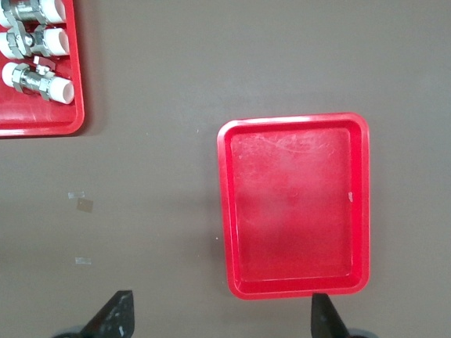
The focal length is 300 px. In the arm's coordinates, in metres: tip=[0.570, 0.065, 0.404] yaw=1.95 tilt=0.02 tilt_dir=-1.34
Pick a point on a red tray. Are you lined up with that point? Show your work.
Red tray: at (294, 171)
Going straight down, the gripper lands at: (242, 196)
Offset right in the picture: about 0.098 m
Offset up in the picture: about 0.045 m
Picture right, in the arm's axes = (cos(yaw), sin(yaw)) = (cos(1.95), sin(1.95)) = (-0.370, 0.929)
Picture up, in the arm's axes = (-sin(yaw), cos(yaw)) = (-0.929, -0.370)
Move = offset right * picture right + offset up * picture up = 0.098 * (-0.370, 0.929) + 0.045 * (-0.929, -0.370) = (-0.078, 0.074) m
New position = tip + move = (0.570, 0.065) + (-0.078, 0.074) = (0.492, 0.139) m
Distance to move = sqrt((-0.078)^2 + 0.074^2) = 0.108 m
Lined up (within 0.02 m)? 0.108 >= 0.02, so no
